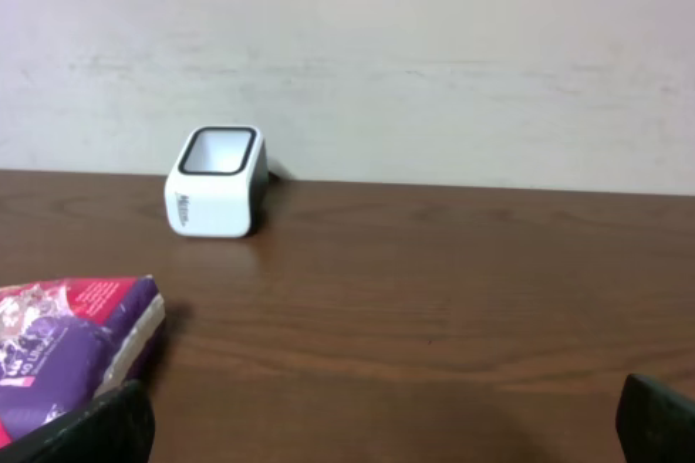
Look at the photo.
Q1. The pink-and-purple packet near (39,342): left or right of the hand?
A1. From what I can see, left.

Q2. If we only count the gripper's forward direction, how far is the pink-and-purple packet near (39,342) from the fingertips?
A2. Around 5.7 in forward.

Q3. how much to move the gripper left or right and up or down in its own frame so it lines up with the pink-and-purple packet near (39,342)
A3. Shift 7.7 in left and 3.3 in down.

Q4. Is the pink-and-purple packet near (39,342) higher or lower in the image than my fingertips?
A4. In the image, the pink-and-purple packet near (39,342) appears higher than the fingertips.

